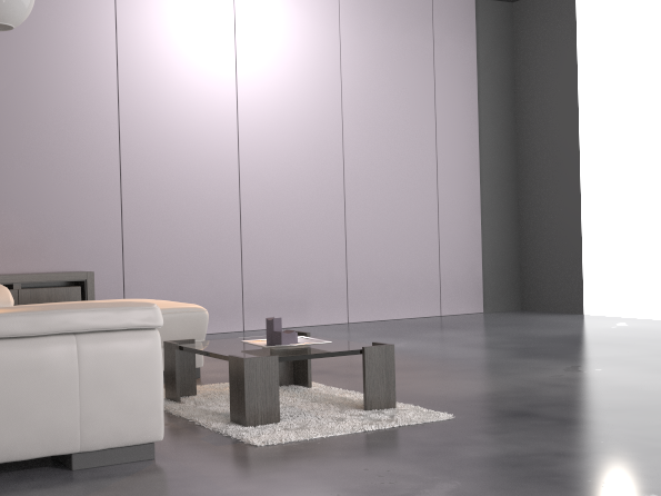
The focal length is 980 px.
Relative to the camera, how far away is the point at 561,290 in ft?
29.9

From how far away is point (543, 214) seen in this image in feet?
30.5

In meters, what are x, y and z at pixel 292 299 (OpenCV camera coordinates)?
(-0.32, 0.44, 8.35)

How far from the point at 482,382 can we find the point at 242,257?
3578 mm

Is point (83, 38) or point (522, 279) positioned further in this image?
point (522, 279)

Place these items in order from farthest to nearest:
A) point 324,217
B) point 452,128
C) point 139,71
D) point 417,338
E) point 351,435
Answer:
point 452,128, point 324,217, point 139,71, point 417,338, point 351,435

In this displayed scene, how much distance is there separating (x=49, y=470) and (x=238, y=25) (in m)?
5.51

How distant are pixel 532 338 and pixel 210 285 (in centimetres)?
265

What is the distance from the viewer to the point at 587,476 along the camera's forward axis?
2.94 metres

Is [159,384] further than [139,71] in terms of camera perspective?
No

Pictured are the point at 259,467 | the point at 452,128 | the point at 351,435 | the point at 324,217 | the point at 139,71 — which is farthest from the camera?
the point at 452,128

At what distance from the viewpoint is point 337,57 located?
8.58 metres

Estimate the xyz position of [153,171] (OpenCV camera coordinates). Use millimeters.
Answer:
(-1387, -598, 7756)

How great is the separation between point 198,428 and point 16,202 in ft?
12.9

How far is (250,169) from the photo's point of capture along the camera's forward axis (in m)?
8.17

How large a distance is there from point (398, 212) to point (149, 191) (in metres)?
2.34

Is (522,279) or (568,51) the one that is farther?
(522,279)

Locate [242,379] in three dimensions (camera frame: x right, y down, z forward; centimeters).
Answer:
(-34, 51, 384)

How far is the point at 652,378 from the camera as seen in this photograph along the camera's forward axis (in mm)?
4862

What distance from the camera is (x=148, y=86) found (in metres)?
7.74

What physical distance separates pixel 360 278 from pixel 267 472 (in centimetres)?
559

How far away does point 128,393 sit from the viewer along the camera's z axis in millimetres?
3290

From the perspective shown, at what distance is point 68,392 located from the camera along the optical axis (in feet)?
10.5
